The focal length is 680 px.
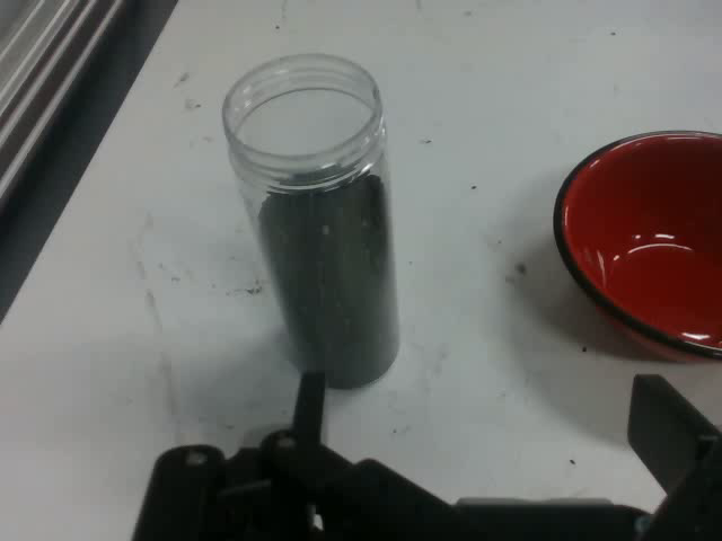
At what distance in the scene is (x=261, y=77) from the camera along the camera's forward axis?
0.263m

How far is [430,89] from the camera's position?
0.542m

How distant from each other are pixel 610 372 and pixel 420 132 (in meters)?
0.228

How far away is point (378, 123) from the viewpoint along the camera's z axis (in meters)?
0.261

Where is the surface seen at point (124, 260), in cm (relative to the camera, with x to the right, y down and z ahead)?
(-15.8, -0.6, 45.7)

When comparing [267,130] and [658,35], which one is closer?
[267,130]

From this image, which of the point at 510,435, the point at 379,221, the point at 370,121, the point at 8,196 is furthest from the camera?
the point at 8,196

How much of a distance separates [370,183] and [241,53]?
14.37 inches

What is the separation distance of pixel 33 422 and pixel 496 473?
258 millimetres

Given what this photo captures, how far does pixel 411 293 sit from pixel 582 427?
0.126 m

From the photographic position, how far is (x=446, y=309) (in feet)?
1.358

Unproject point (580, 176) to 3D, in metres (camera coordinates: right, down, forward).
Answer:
(0.125, -0.054, 0.392)

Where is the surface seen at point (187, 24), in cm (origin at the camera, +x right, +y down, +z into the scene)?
(-15.7, -22.3, 62.2)

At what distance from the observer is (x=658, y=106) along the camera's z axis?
20.07 inches

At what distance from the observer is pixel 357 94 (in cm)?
26.1

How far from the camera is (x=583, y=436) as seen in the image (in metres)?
0.360

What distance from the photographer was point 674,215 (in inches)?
16.65

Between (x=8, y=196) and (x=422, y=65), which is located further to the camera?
(x=8, y=196)

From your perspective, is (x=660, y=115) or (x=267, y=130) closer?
(x=267, y=130)

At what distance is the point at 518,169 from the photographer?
0.481 m

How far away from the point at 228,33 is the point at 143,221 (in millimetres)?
222

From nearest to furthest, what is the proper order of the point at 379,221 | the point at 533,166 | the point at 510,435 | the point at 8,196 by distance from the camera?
the point at 379,221 → the point at 510,435 → the point at 533,166 → the point at 8,196

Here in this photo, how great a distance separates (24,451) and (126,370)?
0.068 meters
